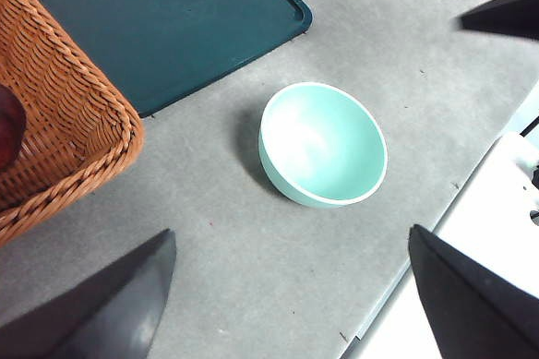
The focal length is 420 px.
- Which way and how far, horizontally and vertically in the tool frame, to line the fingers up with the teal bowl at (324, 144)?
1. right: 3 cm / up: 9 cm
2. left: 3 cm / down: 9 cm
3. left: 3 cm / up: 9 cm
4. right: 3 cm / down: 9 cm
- 4
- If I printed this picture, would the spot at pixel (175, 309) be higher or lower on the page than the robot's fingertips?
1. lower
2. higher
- 1
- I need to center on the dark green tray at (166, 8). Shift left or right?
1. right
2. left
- 2
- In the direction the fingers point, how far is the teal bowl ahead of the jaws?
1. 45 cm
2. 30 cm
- 2
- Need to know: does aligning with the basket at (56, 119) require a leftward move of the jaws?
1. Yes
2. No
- 1
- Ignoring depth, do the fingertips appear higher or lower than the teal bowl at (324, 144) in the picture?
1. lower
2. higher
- 1
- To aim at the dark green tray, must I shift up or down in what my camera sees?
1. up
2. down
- 1
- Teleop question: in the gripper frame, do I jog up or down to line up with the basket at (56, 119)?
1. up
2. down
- 2
